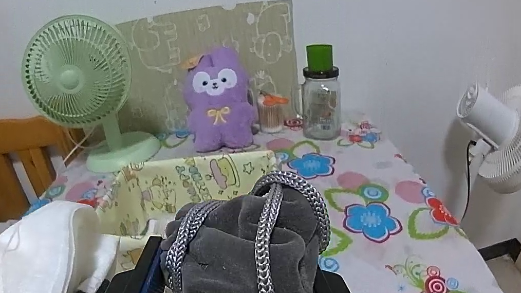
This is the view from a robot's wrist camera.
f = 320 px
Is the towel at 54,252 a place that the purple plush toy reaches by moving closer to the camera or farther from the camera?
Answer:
closer
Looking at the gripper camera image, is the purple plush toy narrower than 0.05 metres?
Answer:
No
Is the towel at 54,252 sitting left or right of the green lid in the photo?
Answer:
left
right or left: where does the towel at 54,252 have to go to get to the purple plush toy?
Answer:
right
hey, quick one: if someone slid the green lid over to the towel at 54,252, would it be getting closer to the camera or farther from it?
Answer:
closer
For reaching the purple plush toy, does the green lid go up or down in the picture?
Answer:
down
